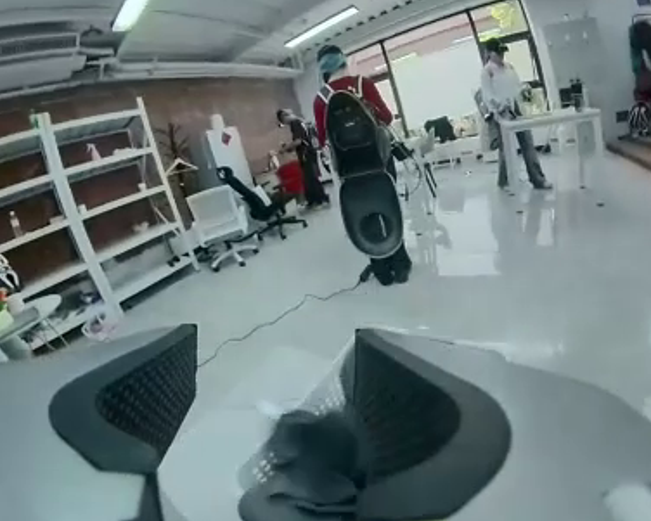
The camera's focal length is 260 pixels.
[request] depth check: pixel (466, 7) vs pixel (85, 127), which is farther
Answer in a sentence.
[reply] The farther one is pixel (466, 7).
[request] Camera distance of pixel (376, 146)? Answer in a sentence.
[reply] That's 1.17 meters.
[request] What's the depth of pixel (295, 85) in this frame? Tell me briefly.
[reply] Roughly 4.84 meters.
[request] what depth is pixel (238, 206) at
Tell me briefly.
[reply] Around 2.48 meters.
